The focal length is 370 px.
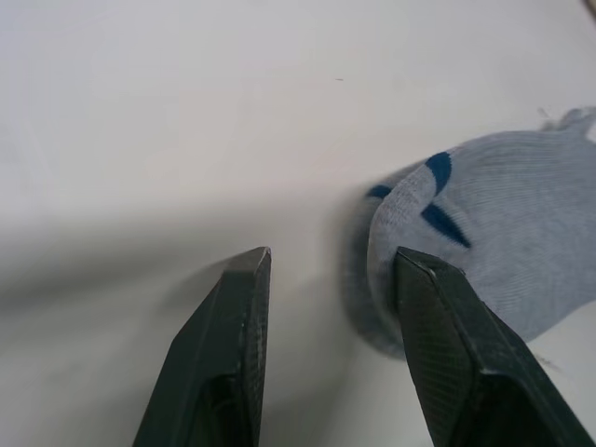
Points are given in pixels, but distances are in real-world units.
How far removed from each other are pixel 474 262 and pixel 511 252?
0.064 ft

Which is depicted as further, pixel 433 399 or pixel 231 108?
pixel 231 108

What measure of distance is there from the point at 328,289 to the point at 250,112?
0.060 meters

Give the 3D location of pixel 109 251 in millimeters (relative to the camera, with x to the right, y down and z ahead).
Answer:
(-46, 7, 90)

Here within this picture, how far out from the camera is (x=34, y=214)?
0.085 m

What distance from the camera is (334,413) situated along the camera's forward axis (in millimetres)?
98

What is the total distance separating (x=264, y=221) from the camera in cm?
10.7

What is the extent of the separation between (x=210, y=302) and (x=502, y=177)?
0.111 metres

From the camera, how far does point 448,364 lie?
0.066 metres

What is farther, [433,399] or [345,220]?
[345,220]

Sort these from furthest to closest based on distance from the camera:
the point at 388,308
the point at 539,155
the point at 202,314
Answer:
the point at 539,155 > the point at 388,308 > the point at 202,314

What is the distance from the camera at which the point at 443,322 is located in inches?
2.68

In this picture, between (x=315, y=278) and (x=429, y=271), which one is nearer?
(x=429, y=271)

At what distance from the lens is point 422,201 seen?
10.7cm

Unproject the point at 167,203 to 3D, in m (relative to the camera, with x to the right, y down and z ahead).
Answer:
(-0.035, -0.005, 0.098)

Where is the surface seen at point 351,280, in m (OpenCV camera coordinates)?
(0.016, 0.018, 0.114)

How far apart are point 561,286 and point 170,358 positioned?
139 mm

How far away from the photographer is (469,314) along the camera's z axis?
0.067 m

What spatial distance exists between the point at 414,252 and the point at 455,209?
36 mm

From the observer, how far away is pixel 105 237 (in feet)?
0.295

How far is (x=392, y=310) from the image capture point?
0.311 ft

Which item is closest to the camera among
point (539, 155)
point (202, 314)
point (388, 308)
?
point (202, 314)
